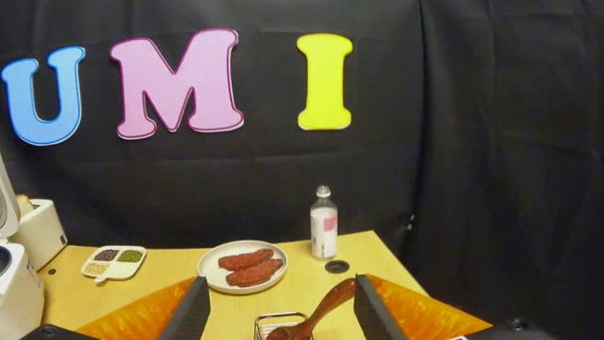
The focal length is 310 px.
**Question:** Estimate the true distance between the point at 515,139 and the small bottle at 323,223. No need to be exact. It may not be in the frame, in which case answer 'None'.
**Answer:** 0.57 m

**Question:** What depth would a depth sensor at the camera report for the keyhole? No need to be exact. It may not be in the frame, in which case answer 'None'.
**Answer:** None

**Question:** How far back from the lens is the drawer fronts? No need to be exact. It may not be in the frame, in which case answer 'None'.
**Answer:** None

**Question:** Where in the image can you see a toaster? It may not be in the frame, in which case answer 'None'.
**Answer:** 43,229

